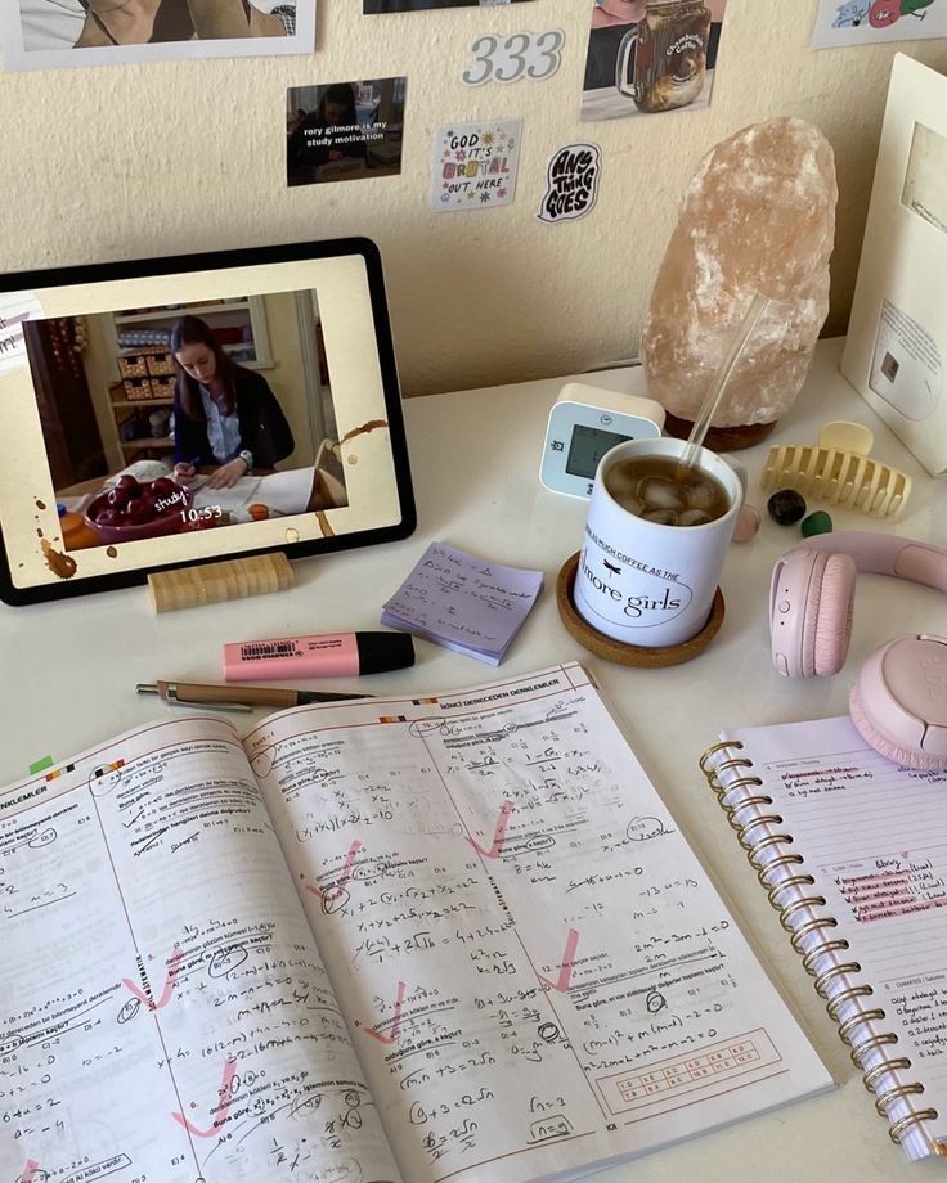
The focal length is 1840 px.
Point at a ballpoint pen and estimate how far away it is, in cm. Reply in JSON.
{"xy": [238, 696], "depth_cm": 97.3}
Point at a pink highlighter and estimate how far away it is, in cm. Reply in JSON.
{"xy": [318, 656], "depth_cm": 100.0}
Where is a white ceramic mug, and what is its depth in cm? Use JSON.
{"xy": [651, 558], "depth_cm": 97.8}
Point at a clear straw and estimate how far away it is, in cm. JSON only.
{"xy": [721, 381], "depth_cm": 102.2}
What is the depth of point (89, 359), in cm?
101.1
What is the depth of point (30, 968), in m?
0.85
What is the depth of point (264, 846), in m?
0.89
